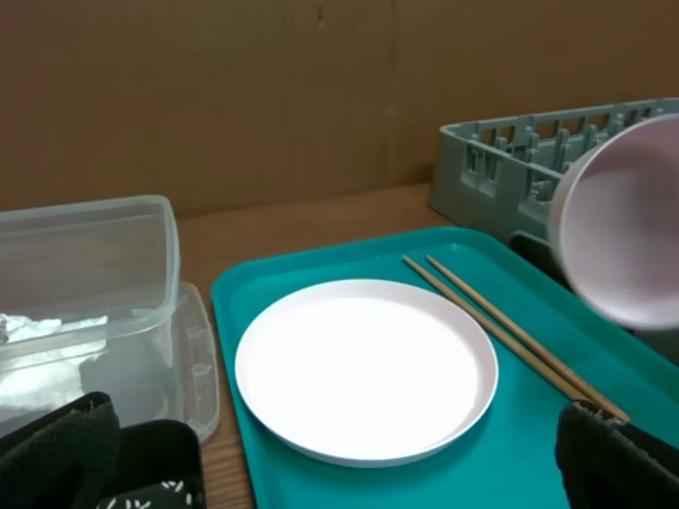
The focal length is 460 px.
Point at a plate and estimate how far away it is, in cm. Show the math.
Pixel: (368, 362)
Opposite edges: (236, 373), (497, 373)
Size in pixels = 497 - 236 = 261 px
Actual size ≈ 18.1 cm
Depth = focal length · actual size / size in pixels = 460 · 18.1 / 261 = 31.9 cm
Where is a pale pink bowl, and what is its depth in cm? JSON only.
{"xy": [664, 242], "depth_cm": 29.9}
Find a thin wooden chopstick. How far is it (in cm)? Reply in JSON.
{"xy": [543, 354], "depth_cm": 35.4}
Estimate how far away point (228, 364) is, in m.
0.340
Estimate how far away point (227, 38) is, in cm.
51.7
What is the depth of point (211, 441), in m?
0.293
